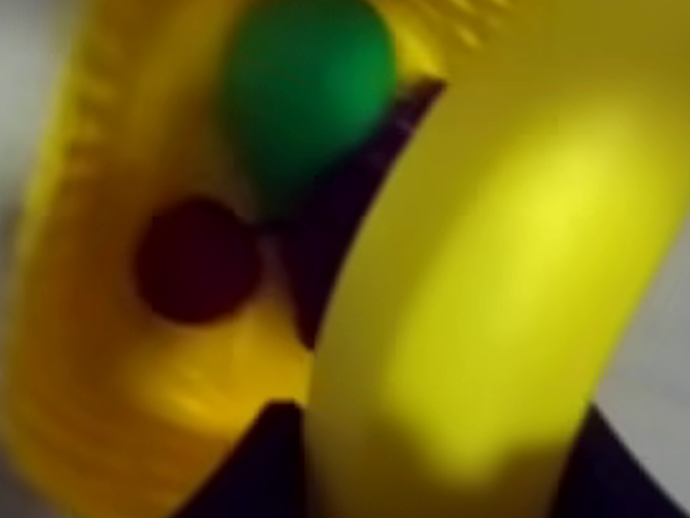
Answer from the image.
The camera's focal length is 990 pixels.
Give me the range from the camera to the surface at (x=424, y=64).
It's about 14.7 in away.
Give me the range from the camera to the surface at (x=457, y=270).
It's about 3.7 in away.
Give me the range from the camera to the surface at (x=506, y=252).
It's about 3.6 in away.
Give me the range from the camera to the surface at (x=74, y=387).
It's about 12.9 in away.
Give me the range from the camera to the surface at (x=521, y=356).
It's about 3.7 in away.
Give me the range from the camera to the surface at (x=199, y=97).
It's about 14.3 in away.
